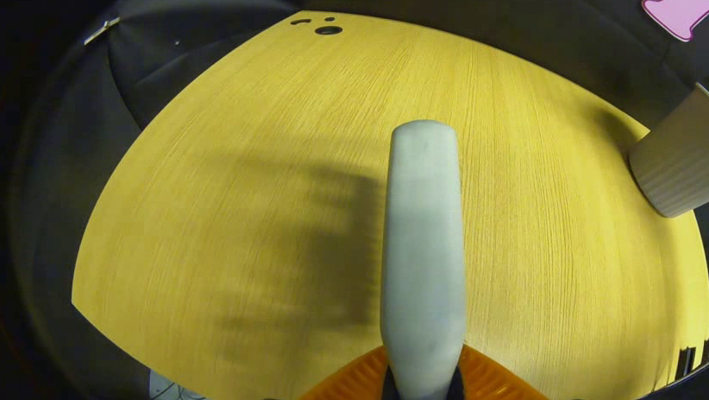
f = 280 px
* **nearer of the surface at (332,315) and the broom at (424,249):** The broom at (424,249)
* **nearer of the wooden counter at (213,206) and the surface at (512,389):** The surface at (512,389)
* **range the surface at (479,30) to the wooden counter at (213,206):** 58.1 cm
